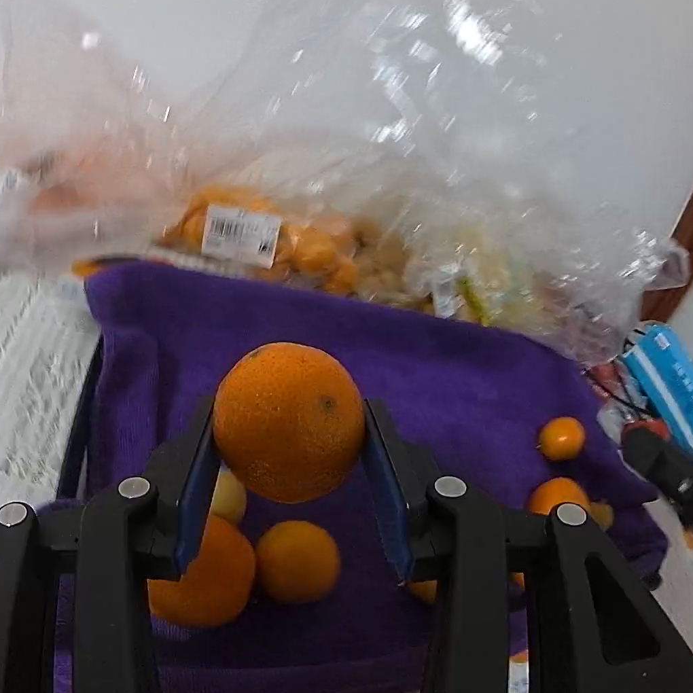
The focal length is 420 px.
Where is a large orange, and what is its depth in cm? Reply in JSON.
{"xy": [288, 405], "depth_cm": 9.6}
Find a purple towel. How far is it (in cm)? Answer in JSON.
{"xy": [473, 393], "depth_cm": 27.6}
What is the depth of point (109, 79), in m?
0.16
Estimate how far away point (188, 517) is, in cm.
7.3
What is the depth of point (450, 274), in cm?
29.8
